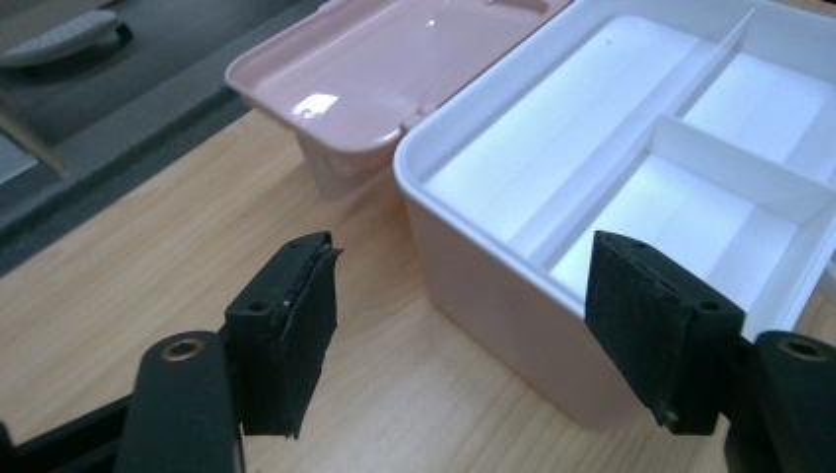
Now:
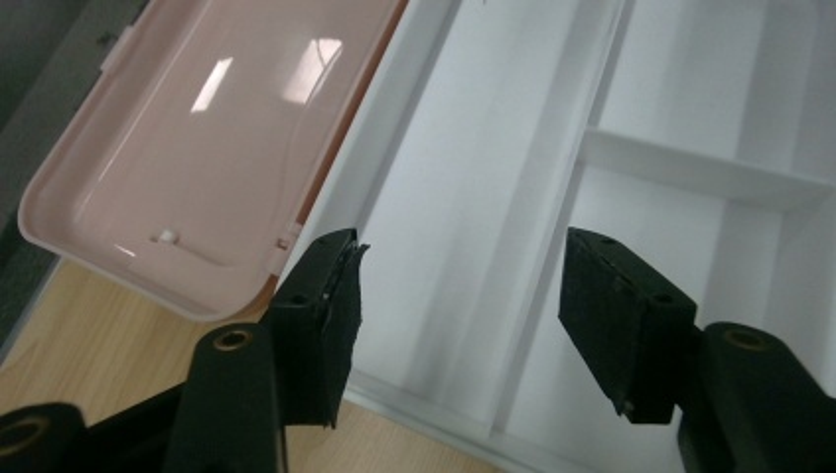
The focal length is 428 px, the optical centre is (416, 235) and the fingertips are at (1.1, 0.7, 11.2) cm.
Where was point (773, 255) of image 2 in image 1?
[778, 257]
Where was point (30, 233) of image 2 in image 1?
[233, 78]
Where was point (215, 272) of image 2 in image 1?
[345, 136]
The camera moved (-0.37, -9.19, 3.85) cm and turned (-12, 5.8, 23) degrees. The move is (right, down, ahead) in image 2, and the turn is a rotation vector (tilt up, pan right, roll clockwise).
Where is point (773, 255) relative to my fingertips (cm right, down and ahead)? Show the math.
Same point in image 1: (778, 257)
Lens distortion: small
With the camera's turn undone = (778, 257) rotated by (12, -5.8, -23) degrees = (688, 39)
Shift in y = 39 − 255 = -216 px
Pixels from centre = 39 − 235 = -196 px
Depth = (focal length × move down − pixels from centre × move ahead) / shift = (428 × (-9.19) − (-196) × 3.85) / (-216) = (-3933.32 − (-754.6)) / (-216) = -3178.72 / (-216) = 14.7 cm
Right of the camera = (x − centre x) × depth / focal length = (773 − 416) × 14.7 / 428 = 12.3 cm
Down from the camera = (y − centre y) × depth / focal length = (255 − 235) × 14.7 / 428 = 0.7 cm
From the fingertips = (right, down, depth) − fingertips = (12.3, 0.7, 14.7) − (1.1, 0.7, 11.2) = (11.2, 0.0, 3.5) cm
If I closed now, would that point be between the fingertips? no
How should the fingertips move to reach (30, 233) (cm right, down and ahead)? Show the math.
Same point in image 1: (233, 78)
Lens distortion: small
With the camera's turn undone = (233, 78) rotated by (12, -5.8, -23) degrees = (86, 66)
Shift in y = 66 − 233 = -167 px
Pixels from centre = 66 − 235 = -169 px
Depth = (focal length × move down − pixels from centre × move ahead) / shift = (428 × (-9.19) − (-169) × 3.85) / (-167) = (-3933.32 − (-650.65)) / (-167) = -3282.67 / (-167) = 19.7 cm
Right of the camera ≈ -18.0 cm
Down from the camera ≈ -0.1 cm
From the fingertips = (right, down, depth) − fingertips = (-18.0, -0.1, 19.7) − (1.1, 0.7, 11.2) = (-19.1, -0.8, 8.5) cm
If I closed now, would that point be between the fingertips? no
